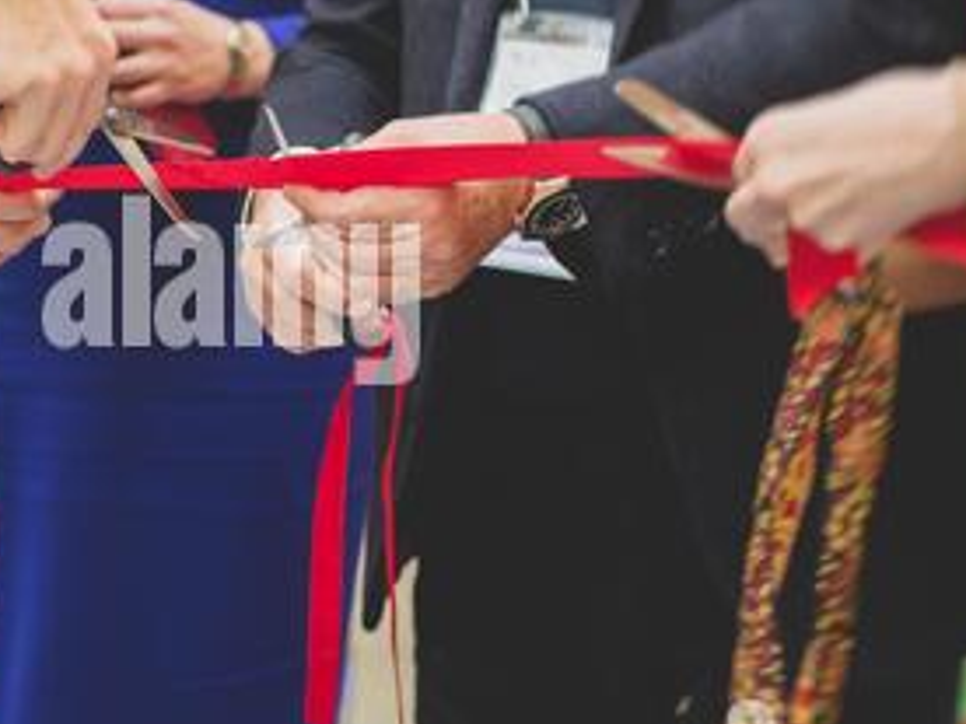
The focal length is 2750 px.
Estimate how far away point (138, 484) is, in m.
2.07
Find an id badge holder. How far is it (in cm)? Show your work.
Position in the image: (533, 75)
Opposite edges: (519, 271), (551, 12)
Size in the image = √((551 - 519)² + (271 - 12)²) = 261 px
Actual size ≈ 17.0 cm
Depth = focal length · actual size / size in the image = 2750 · 17.0 / 261 = 179.1 cm
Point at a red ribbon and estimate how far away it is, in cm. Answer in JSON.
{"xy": [299, 169], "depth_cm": 160.9}
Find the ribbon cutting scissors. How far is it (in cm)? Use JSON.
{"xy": [120, 141], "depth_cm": 172.6}
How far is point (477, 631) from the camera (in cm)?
197.2
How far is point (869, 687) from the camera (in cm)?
180.5
